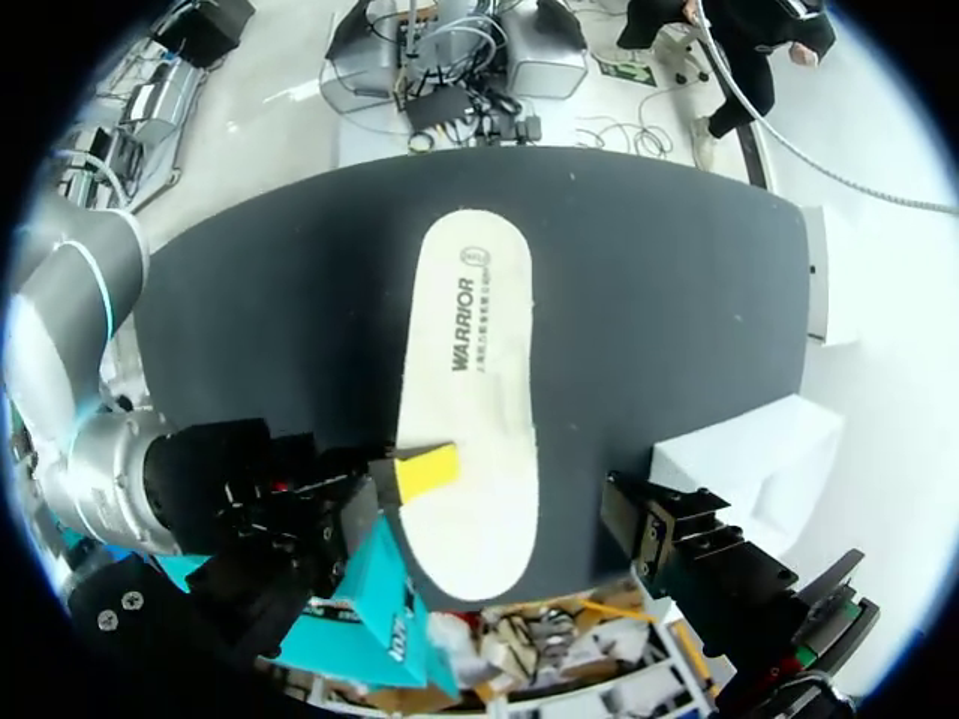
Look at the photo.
Can you tell whether the insole at (466,375) is broader than 90 millimetres? (Y/N)
N
